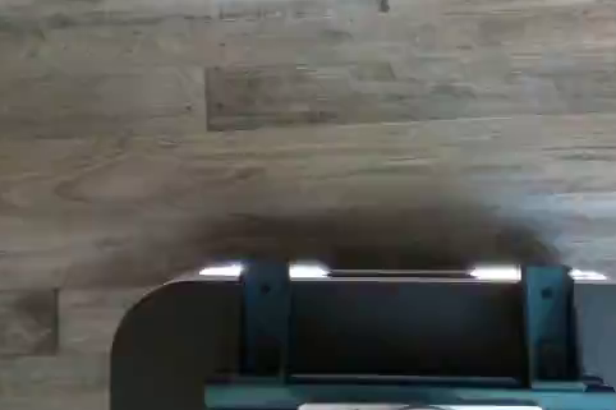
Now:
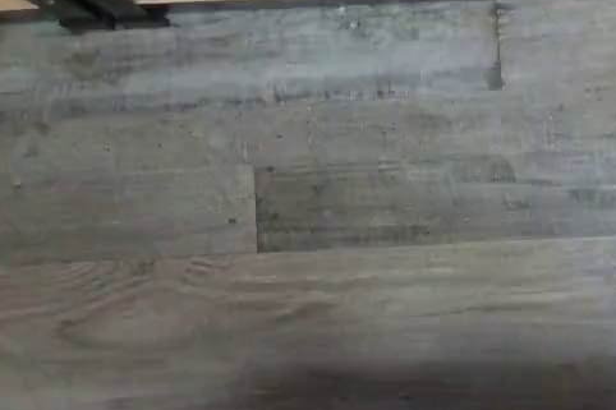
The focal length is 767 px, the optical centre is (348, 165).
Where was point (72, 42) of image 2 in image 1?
out of view
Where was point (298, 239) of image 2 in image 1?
[237, 121]
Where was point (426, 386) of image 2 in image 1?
[330, 225]
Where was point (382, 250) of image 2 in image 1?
[299, 130]
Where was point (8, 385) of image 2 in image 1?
[17, 229]
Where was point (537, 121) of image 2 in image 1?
[412, 36]
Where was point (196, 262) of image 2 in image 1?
[160, 138]
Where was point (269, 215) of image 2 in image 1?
[215, 104]
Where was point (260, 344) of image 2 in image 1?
[209, 197]
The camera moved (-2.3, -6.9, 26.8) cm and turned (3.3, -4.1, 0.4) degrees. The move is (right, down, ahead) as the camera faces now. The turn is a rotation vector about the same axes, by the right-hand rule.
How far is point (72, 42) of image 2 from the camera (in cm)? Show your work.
Same point in image 1: out of view, so can't triangulate
Estimated depth ≈ 77.1 cm
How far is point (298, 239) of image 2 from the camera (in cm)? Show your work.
Same point in image 1: (237, 121)
Lens distortion: small
Without the rotation = (237, 121) rotated by (-3.3, 4.1, -0.4) degrees = (293, 166)
Disparity in y = 166 - 239 = -73 px
Pixels from centre = 166 - 165 = 1 px
Depth = (focal length * move down - pixels from centre * move ahead) / disparity = (767 * (-6.9) - 1 * 26.8) / (-73) = (-5292.3 - 26.8) / (-73) = -5319.1 / (-73) = 72.9 cm
